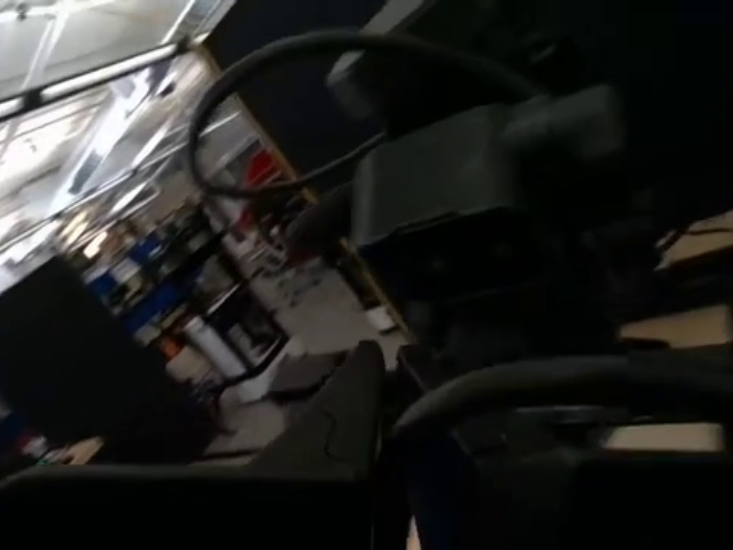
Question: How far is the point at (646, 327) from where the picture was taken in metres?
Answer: 0.6 meters.

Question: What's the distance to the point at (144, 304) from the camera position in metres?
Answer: 3.7 meters.

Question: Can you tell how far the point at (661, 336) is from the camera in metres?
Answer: 0.6 meters.

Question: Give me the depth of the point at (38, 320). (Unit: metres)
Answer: 3.2 meters.

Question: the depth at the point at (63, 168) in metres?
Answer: 5.1 meters.

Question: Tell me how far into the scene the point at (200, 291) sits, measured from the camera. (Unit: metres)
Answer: 3.8 meters.

